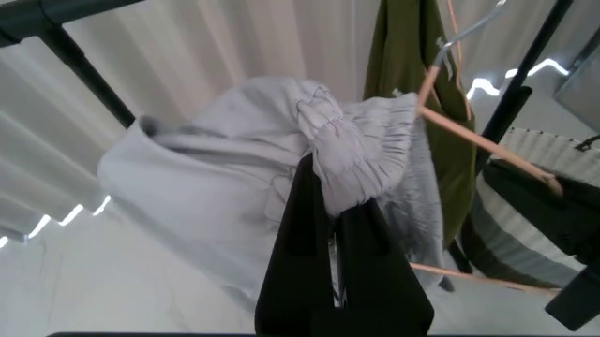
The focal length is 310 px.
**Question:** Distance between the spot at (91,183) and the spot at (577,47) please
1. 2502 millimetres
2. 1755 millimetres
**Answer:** 1. 2502 millimetres

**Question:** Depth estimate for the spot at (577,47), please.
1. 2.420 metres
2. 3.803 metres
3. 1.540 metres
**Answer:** 3. 1.540 metres

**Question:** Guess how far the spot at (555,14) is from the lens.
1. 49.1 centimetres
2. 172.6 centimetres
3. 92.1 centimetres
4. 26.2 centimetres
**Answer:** 1. 49.1 centimetres

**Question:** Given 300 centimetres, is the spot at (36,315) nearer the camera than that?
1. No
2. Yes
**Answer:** 2. Yes

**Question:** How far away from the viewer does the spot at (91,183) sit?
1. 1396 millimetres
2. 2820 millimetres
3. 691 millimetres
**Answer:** 1. 1396 millimetres

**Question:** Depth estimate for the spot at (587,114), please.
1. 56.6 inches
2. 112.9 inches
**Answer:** 1. 56.6 inches

